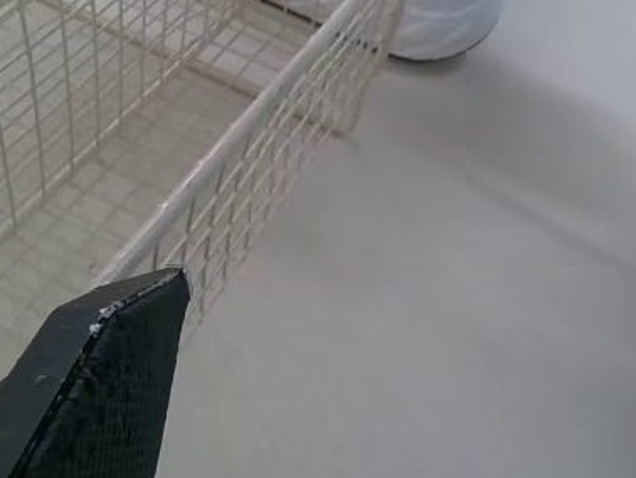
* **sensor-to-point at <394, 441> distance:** 213mm
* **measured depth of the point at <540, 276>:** 269mm
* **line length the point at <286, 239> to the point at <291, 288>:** 22mm
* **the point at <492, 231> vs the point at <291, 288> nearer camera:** the point at <291, 288>
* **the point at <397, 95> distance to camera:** 323mm
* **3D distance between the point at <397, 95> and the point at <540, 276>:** 114mm
